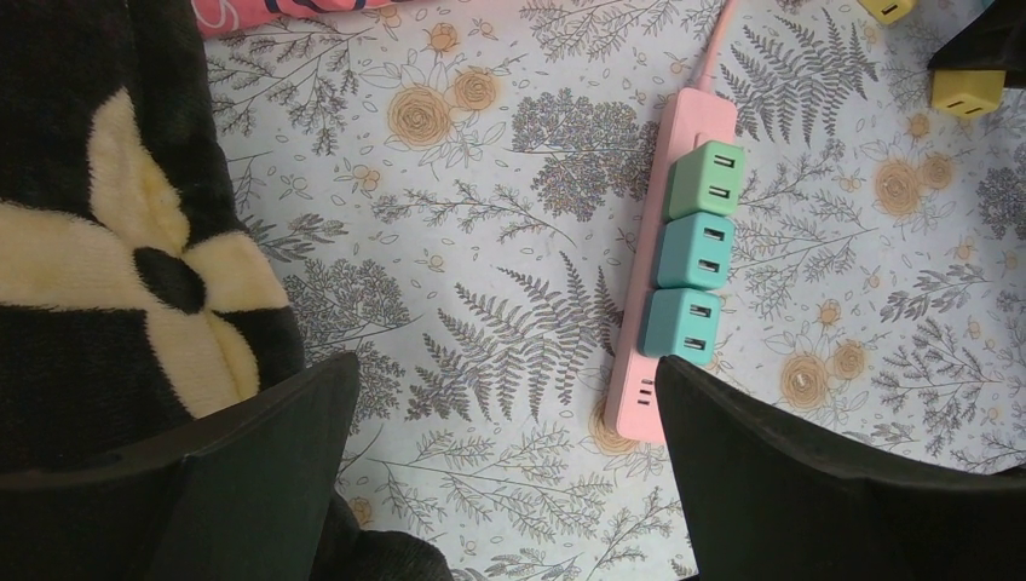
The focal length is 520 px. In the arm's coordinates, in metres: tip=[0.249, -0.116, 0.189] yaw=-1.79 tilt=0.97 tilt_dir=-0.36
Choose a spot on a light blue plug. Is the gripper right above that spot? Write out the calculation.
Light blue plug: pixel (696, 242)
Going straight down, the gripper lands at: (453, 349)
Offset right in the picture ≈ 0.124 m
Offset up in the picture ≈ 0.058 m
Picture right, in the arm's axes = (cos(yaw), sin(yaw)) = (cos(-1.79), sin(-1.79)) = (-0.217, -0.976)
Picture up, in the arm's axes = (-sin(yaw), cos(yaw)) = (0.976, -0.217)
Move = offset right × picture right + offset up × picture up = 0.124 × (-0.217, -0.976) + 0.058 × (0.976, -0.217) = (0.030, -0.134) m
Target = tip + move = (0.249, -0.116) + (0.030, -0.134) = (0.279, -0.250) m
Length of the move = √(0.030² + (-0.134)²) = 0.137 m
Lined up (within 0.02 m)? 0.137 ≥ 0.02, so no
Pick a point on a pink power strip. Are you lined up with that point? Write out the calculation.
Pink power strip: pixel (699, 114)
Going straight down, the gripper lands at: (453, 349)
Offset right in the picture ≈ 0.156 m
Offset up in the picture ≈ 0.152 m
Picture right, in the arm's axes = (cos(yaw), sin(yaw)) = (cos(-1.79), sin(-1.79)) = (-0.217, -0.976)
Picture up, in the arm's axes = (-sin(yaw), cos(yaw)) = (0.976, -0.217)
Move = offset right × picture right + offset up × picture up = 0.156 × (-0.217, -0.976) + 0.152 × (0.976, -0.217) = (0.114, -0.185) m
Target = tip + move = (0.249, -0.116) + (0.114, -0.185) = (0.363, -0.301) m
Length of the move = √(0.114² + (-0.185)²) = 0.217 m
Lined up (within 0.02 m)? 0.217 ≥ 0.02, so no
